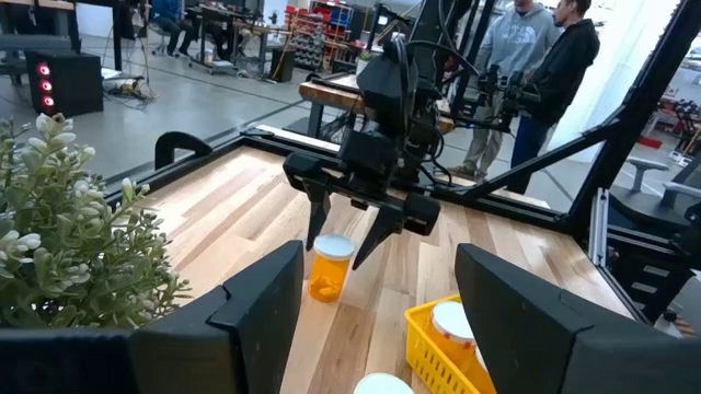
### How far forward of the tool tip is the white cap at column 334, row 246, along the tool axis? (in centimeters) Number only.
24.5

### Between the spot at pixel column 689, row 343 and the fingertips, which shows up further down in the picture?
the spot at pixel column 689, row 343

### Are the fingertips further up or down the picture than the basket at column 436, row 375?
up

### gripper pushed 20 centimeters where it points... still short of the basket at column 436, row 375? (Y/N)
N

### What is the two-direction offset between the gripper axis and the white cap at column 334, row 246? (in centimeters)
3.1 left, then 12.2 down

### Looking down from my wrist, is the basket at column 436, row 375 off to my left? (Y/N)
N

